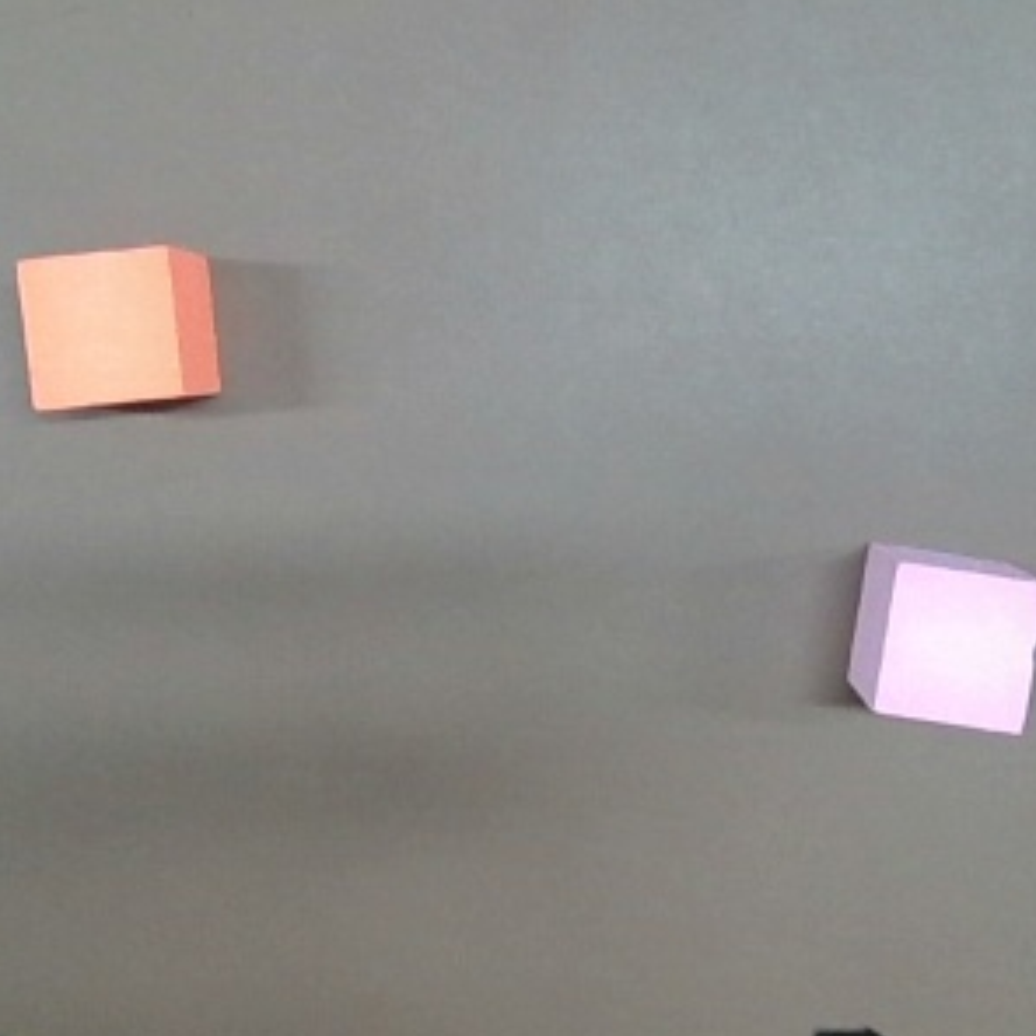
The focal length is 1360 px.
Find the real distance, not the image one, between the pink block at (x=946, y=642) and the orange block at (x=117, y=330). Give it in cm. Just the number. Answer: 34.7
Before I do anything, I need to know how wide the orange block at (x=117, y=330) is. Give it in cm. Just the number. Answer: 7.5
